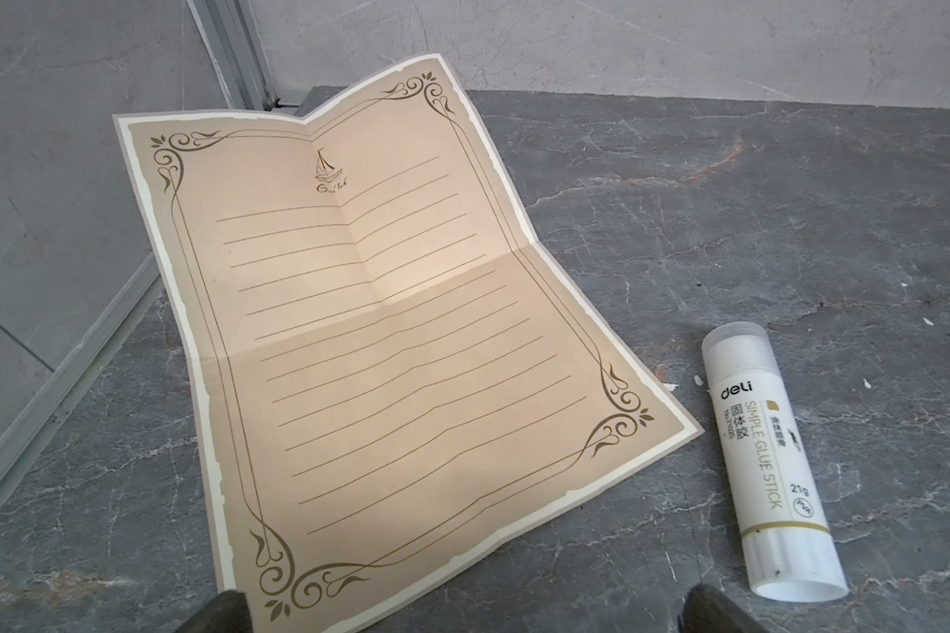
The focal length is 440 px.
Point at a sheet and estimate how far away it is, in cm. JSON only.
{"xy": [425, 400], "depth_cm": 19.4}
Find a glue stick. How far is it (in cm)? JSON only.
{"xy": [788, 544], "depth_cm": 13.5}
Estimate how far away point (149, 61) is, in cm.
32.1
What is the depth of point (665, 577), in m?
0.152
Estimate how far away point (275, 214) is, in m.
0.231
